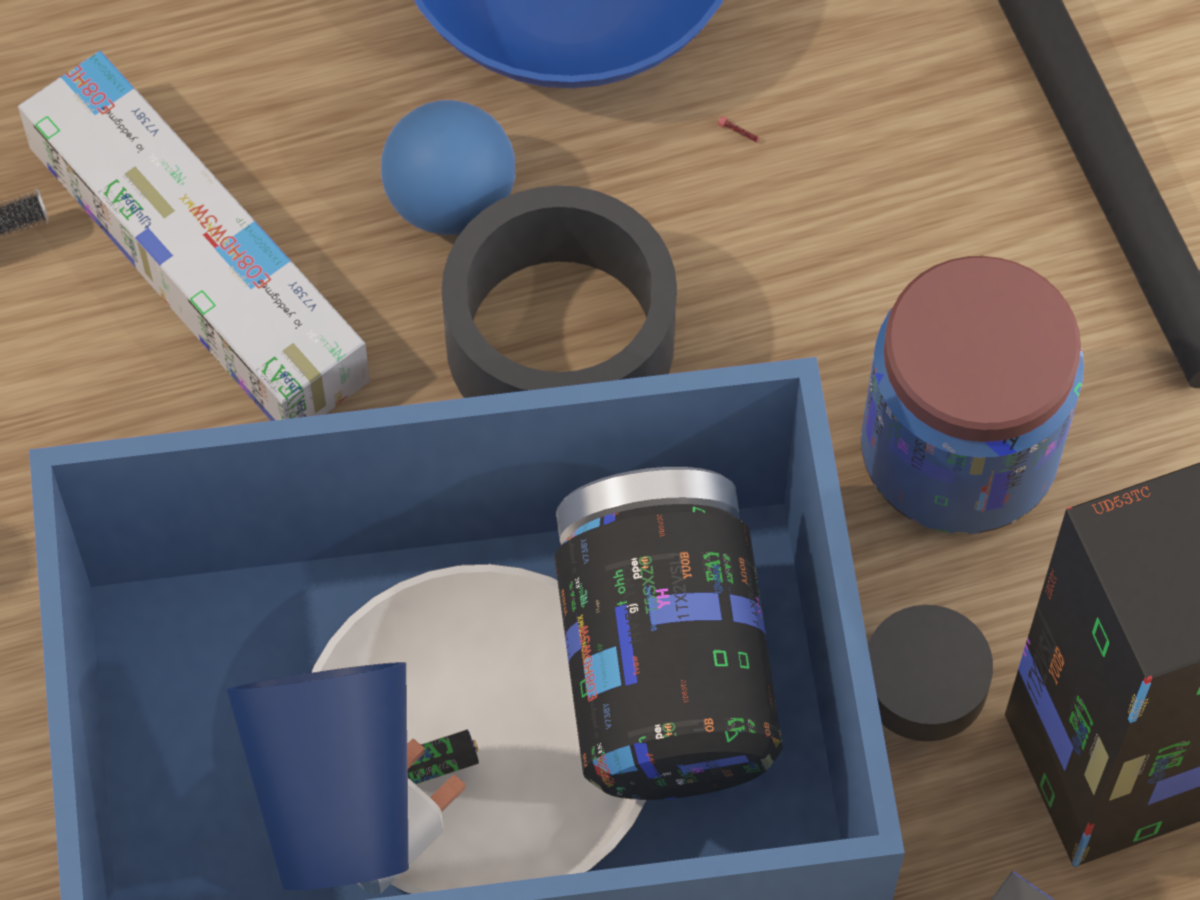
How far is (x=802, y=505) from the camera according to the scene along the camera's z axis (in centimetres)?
138.5

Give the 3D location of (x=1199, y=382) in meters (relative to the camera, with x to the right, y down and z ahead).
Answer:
(0.249, -0.028, 1.467)

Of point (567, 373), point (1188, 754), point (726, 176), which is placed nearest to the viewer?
point (1188, 754)

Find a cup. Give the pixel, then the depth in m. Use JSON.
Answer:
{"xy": [330, 771], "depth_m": 1.273}

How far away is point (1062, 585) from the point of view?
126.8 cm

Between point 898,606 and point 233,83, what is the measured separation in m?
0.37

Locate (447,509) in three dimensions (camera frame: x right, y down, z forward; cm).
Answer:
(-6.1, 2.4, 141.1)

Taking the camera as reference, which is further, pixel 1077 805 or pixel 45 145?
pixel 45 145

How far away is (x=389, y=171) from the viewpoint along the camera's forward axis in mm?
1472

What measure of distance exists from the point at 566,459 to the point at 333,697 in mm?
164

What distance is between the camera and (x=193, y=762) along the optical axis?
1402 millimetres

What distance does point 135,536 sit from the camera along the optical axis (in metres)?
1.40

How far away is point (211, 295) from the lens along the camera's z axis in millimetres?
1452

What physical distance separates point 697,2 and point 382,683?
393 mm

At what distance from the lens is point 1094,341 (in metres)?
1.49

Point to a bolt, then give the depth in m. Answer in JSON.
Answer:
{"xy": [737, 129], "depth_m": 1.525}

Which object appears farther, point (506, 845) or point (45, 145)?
point (45, 145)

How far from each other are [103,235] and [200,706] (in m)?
0.22

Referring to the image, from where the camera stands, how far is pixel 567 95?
1535 millimetres
